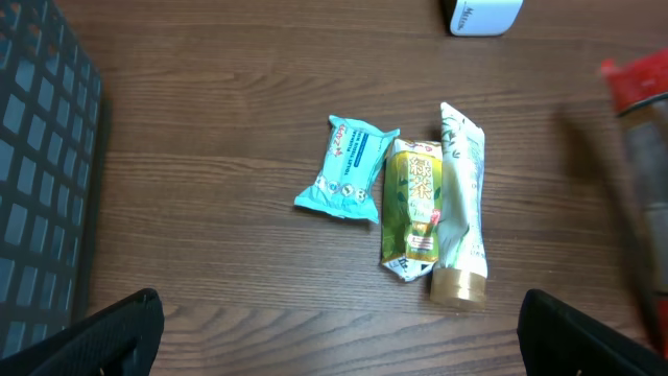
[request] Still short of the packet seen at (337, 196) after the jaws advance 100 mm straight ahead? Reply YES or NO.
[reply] YES
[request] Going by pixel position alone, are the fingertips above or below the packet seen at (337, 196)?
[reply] below
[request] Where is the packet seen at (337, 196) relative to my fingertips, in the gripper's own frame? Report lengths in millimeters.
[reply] right: 2 mm, down: 86 mm, forward: 234 mm
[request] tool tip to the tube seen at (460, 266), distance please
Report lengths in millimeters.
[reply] around 239 mm
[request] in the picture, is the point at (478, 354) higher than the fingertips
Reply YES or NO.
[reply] NO
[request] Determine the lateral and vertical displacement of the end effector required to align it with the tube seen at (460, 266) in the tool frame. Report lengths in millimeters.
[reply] right: 112 mm, down: 124 mm
